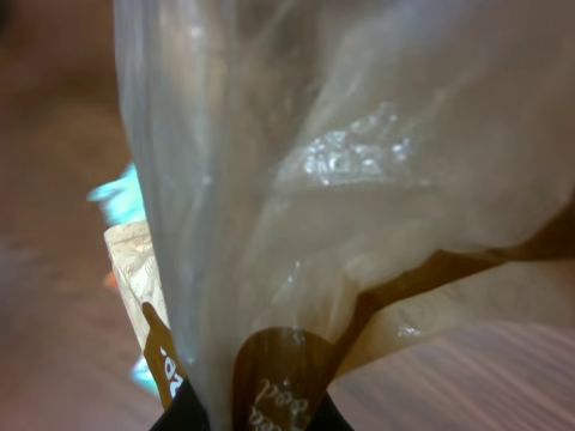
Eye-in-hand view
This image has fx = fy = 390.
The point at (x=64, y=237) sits 0.412 metres from the camera.
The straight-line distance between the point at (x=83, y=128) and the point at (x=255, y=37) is 0.230 metres.
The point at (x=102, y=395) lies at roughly 0.359 metres from the camera.
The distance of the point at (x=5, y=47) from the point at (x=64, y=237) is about 0.301 metres.
